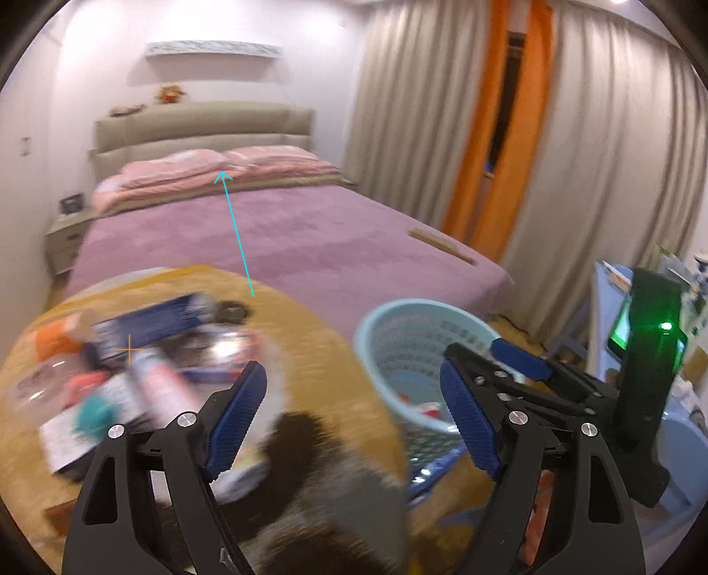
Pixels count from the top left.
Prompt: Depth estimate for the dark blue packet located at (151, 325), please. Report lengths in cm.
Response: 21.6 centimeters

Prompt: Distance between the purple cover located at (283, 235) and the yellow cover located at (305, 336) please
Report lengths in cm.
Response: 79.2 centimeters

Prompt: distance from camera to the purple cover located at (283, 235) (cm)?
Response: 102.6 centimeters

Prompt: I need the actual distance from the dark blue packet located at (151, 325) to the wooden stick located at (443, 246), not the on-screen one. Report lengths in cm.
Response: 116.0 centimeters

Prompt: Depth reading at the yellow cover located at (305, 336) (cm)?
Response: 31.8 centimeters

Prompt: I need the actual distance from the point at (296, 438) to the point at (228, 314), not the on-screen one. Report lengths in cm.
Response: 18.3 centimeters

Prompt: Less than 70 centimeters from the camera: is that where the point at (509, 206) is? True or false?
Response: False

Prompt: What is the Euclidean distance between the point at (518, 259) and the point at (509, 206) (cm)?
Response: 36.1 centimeters

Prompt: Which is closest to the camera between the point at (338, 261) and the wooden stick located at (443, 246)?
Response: The point at (338, 261)

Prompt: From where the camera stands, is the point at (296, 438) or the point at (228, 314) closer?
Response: The point at (296, 438)

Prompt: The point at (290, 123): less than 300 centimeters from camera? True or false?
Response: True

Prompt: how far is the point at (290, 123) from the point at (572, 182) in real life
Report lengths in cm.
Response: 223.9 centimeters

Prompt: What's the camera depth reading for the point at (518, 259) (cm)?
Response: 159.4 centimeters

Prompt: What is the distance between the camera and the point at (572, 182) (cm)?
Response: 114.7 centimeters

